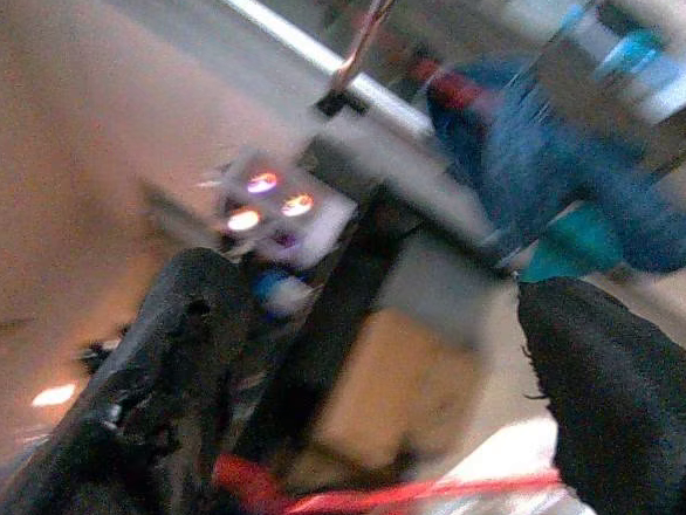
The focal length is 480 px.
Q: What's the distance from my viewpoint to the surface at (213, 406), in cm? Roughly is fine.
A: The surface at (213, 406) sits about 7cm away.
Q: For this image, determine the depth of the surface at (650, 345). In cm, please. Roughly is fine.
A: Maybe 7cm.
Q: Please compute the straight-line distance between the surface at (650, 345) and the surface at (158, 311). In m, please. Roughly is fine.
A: Somewhere around 0.07m.
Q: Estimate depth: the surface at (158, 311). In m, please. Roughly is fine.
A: The depth is 0.07m.
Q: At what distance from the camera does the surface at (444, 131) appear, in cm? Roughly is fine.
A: That's 59cm.
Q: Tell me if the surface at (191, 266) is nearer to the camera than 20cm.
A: yes
